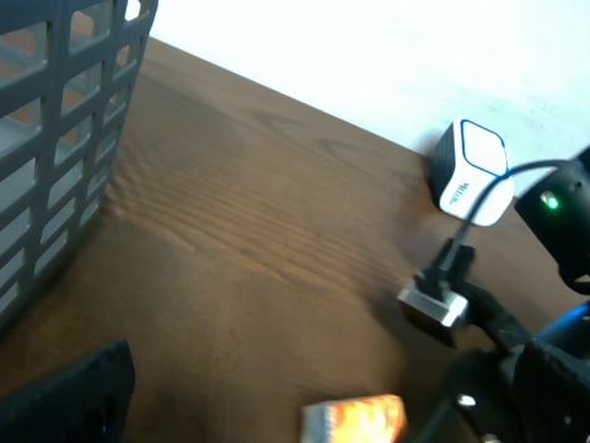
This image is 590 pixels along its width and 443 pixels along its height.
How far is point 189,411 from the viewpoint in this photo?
21.6 cm

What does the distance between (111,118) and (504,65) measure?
515mm

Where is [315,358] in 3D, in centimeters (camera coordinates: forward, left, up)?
(26.9, -1.4, -9.3)

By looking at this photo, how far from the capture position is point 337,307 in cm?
31.0

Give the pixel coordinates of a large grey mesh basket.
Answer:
[22, 183]

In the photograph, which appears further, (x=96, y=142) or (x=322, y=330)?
(x=322, y=330)

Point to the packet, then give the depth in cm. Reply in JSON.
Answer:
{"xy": [352, 419], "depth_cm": 21.3}

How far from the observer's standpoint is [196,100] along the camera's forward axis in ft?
1.50

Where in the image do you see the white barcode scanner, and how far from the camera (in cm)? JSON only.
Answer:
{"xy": [475, 174], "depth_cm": 45.8}

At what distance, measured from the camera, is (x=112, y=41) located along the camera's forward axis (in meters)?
0.15

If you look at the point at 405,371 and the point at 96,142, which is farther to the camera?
the point at 405,371

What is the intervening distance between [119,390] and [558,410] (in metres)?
0.09

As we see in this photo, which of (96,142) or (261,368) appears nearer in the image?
(96,142)

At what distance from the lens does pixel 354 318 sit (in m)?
0.31

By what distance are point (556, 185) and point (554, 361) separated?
0.18 meters

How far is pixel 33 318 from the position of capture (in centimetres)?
22.1

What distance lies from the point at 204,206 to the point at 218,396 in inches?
6.26

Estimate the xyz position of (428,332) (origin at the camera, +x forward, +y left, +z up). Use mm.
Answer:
(274, -94, -78)

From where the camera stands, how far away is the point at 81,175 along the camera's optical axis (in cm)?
18.1

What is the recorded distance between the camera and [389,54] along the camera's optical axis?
522 millimetres
